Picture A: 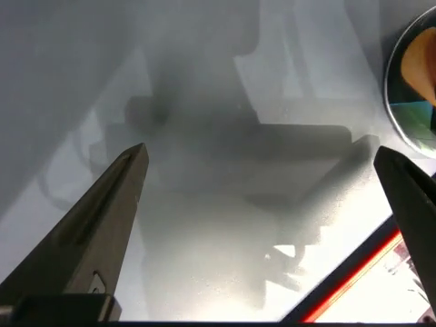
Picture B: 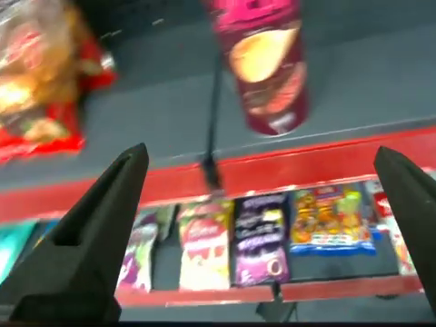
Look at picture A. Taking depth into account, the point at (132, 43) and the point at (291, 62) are 7cm apart.
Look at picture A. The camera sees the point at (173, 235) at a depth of 14cm.
